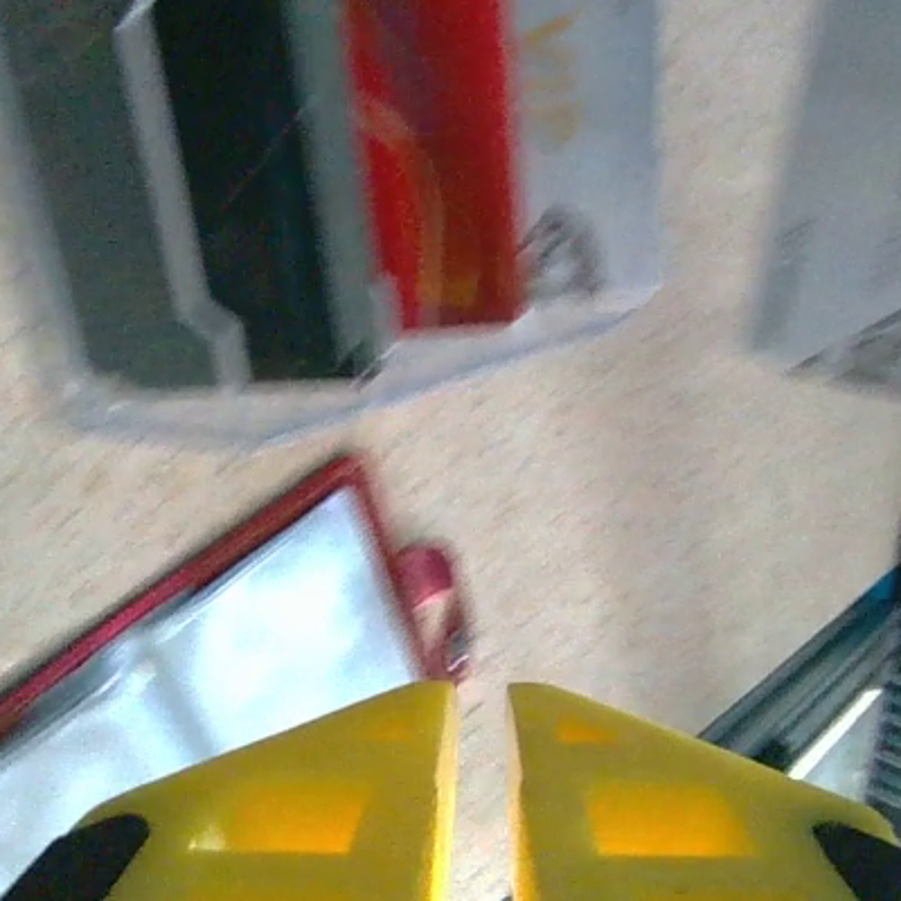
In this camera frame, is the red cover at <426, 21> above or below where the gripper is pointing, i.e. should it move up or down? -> up
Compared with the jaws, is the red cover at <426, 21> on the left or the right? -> left
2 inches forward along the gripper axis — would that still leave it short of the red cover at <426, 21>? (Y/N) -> Y
